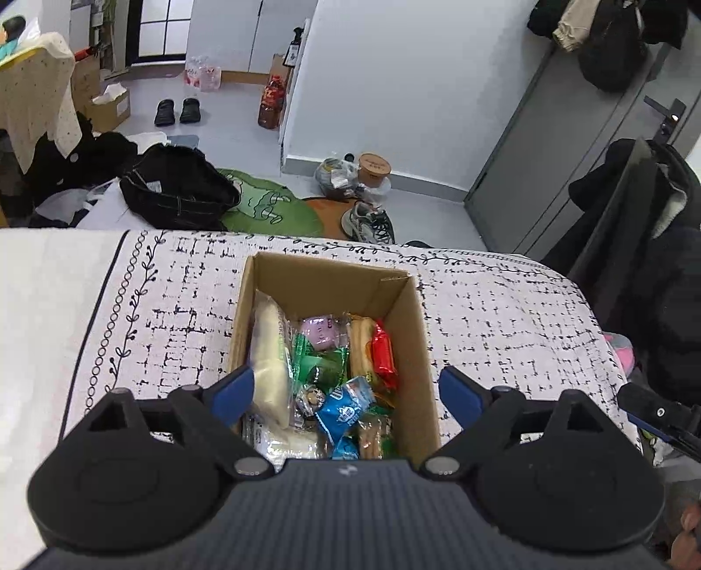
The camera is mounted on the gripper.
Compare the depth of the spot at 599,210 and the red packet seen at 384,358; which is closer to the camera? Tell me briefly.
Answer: The red packet seen at 384,358, it seems.
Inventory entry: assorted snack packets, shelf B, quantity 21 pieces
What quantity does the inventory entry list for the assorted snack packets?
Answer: 21 pieces
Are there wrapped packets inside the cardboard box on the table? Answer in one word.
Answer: Yes
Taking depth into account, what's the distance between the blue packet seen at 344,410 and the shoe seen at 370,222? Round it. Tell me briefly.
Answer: Estimated: 89 centimeters.
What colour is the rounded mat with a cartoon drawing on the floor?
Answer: Green
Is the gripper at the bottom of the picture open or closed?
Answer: Open
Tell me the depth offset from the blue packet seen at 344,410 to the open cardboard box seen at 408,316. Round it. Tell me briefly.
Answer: I'd say 5 centimeters.
